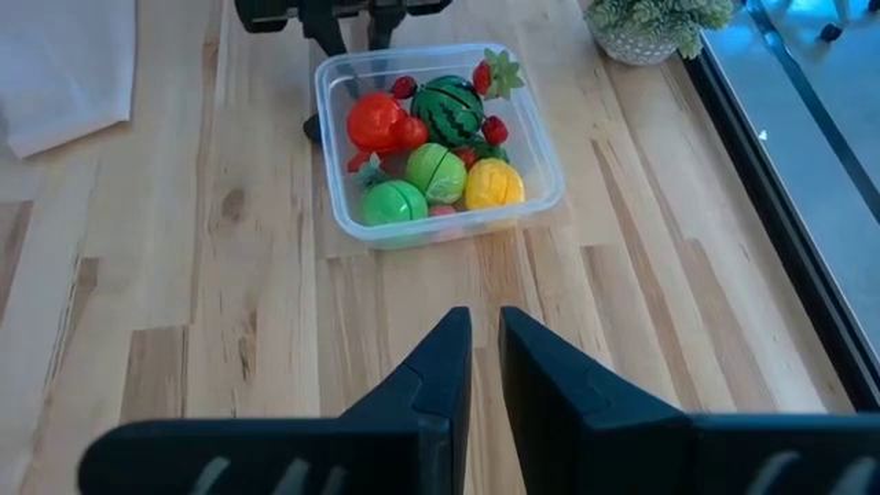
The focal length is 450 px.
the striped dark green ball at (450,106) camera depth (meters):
0.380
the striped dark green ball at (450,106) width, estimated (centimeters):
6.5
